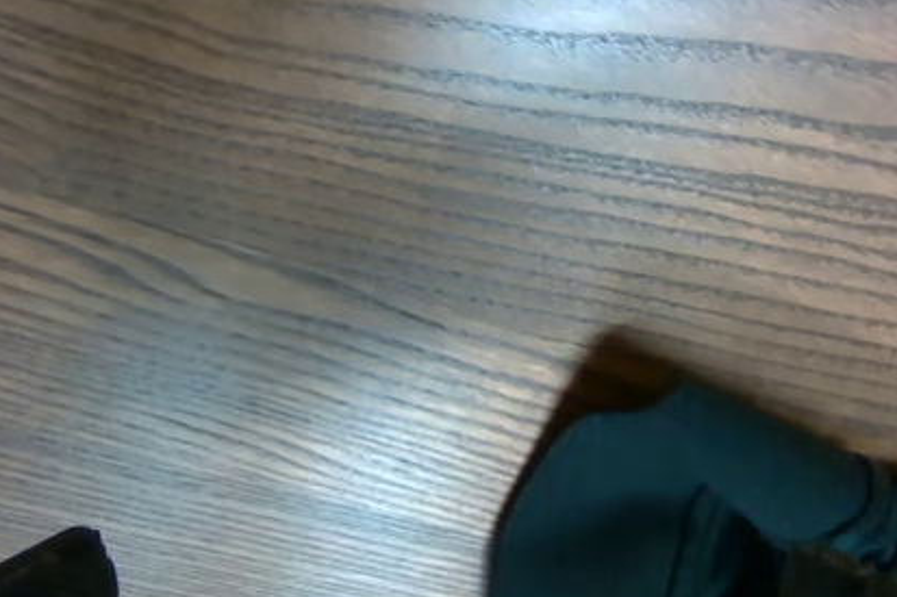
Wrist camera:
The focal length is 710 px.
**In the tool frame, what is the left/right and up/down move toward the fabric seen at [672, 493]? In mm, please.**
Move 69mm right and 73mm down.

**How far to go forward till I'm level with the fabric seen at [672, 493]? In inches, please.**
4.0in or so.

